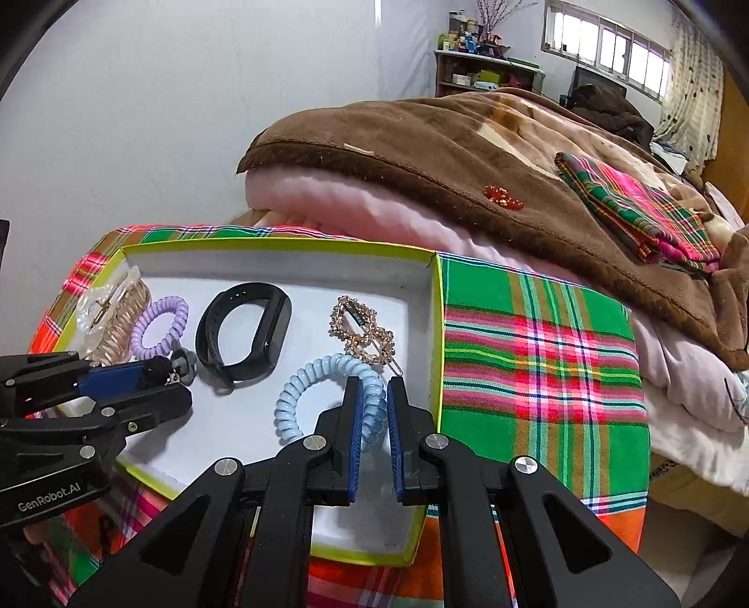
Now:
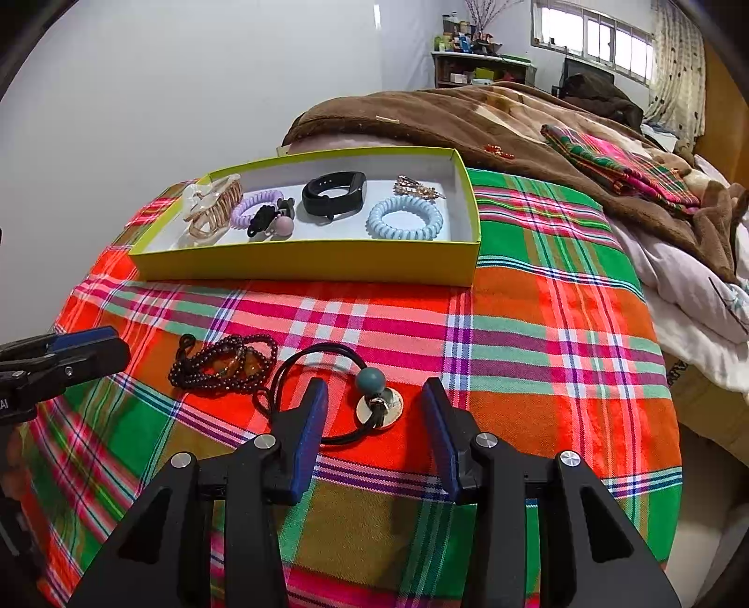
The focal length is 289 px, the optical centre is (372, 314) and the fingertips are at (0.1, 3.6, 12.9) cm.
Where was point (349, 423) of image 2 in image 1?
out of view
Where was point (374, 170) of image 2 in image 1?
[313, 271]
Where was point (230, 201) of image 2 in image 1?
[132, 312]
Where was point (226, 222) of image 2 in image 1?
[127, 349]
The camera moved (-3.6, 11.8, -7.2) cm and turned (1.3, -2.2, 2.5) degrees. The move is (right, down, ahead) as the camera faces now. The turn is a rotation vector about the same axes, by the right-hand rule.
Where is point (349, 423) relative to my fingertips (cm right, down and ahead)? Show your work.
Same point in image 1: out of view, so can't triangulate
Depth ≈ 11.9 cm
Right of the camera ≈ -1.0 cm
Down from the camera ≈ 4.8 cm
Offset = (right, down, depth) - fingertips = (-1.0, 4.8, 11.9) - (0.1, 3.6, 12.9) = (-1.1, 1.2, -1.0) cm
If I closed now, would that point be between the fingertips? yes
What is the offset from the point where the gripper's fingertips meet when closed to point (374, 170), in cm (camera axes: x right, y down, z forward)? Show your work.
Same point in image 1: (313, 271)
Lens distortion: too large to triangulate
Depth ≈ 25.4 cm
Right of the camera ≈ 0.2 cm
Down from the camera ≈ -13.8 cm
Offset = (right, down, depth) - fingertips = (0.2, -13.8, 25.4) - (0.1, 3.6, 12.9) = (0.1, -17.4, 12.5) cm
If I closed now, would that point be between the fingertips? no
